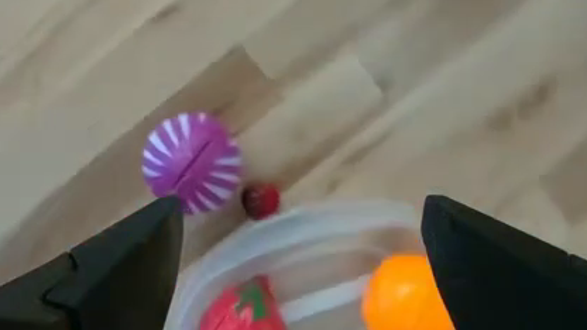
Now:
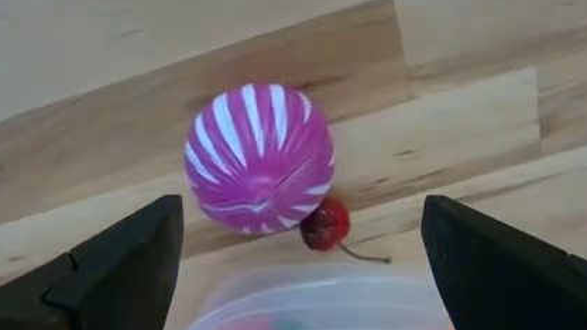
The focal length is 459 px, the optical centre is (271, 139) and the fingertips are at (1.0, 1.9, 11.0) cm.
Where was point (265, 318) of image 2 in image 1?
[236, 269]
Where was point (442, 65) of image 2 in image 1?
[290, 72]
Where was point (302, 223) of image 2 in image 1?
[242, 204]
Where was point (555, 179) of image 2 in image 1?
[412, 118]
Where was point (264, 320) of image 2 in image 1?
[235, 271]
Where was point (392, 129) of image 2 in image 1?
[280, 122]
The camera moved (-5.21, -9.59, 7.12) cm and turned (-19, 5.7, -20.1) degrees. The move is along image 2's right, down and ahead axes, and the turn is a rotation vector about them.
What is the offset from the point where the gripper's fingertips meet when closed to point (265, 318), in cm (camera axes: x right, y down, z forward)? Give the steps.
Same point in image 1: (236, 269)
Lens distortion: small
Corrected for the turn = (236, 269) rotated by (19, -5.7, 20.1) degrees = (176, 90)
Parallax in y = 90 − 318 = -228 px
Pixels from centre = 90 − 139 = -49 px
Depth = (focal length × move down − pixels from centre × move ahead) / parallax = (459 × (-9.59) − (-49) × 7.12) / (-228) = (-4401.81 − (-348.88)) / (-228) = -4052.93 / (-228) = 17.8 cm
Right of the camera = (x − centre x) × depth / focal length = (265 − 271) × 17.8 / 459 = -0.2 cm
Down from the camera = (y − centre y) × depth / focal length = (318 − 139) × 17.8 / 459 = 6.9 cm
Offset = (right, down, depth) − fingertips = (-0.2, 6.9, 17.8) − (1.0, 1.9, 11.0) = (-1.2, 5.0, 6.8) cm
Between the fingers? no
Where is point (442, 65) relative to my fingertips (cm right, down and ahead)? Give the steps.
Same point in image 1: (290, 72)
Lens distortion: small
Corrected for the turn = (290, 72) rotated by (19, -5.7, 20.1) degrees = (297, -90)
Parallax in y = -90 − 65 = -155 px
Pixels from centre = -90 − 139 = -229 px
Depth = (focal length × move down − pixels from centre × move ahead) / parallax = (459 × (-9.59) − (-229) × 7.12) / (-155) = (-4401.81 − (-1630.48)) / (-155) = -2771.33 / (-155) = 17.9 cm
Right of the camera = (x − centre x) × depth / focal length = (442 − 271) × 17.9 / 459 = 6.7 cm
Down from the camera = (y − centre y) × depth / focal length = (65 − 139) × 17.9 / 459 = -2.9 cm
Offset = (right, down, depth) − fingertips = (6.7, -2.9, 17.9) − (1.0, 1.9, 11.0) = (5.7, -4.8, 6.9) cm
Between the fingers? no
